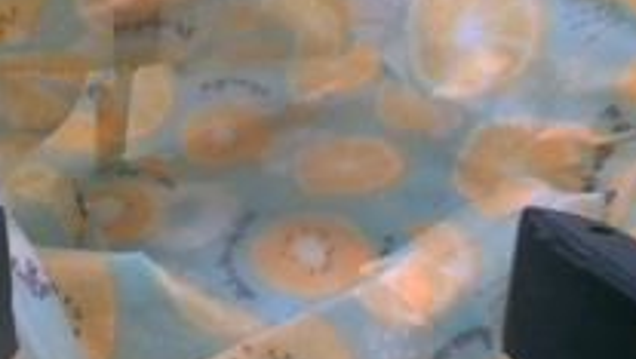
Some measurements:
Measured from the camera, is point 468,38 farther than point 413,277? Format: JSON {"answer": true}
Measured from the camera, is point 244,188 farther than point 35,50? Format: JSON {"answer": true}
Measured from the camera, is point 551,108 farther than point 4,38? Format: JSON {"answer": true}
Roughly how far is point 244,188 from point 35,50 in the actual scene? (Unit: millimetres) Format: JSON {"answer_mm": 105}
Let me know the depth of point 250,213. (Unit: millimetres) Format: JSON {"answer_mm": 279}
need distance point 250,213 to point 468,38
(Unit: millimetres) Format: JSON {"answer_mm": 107}
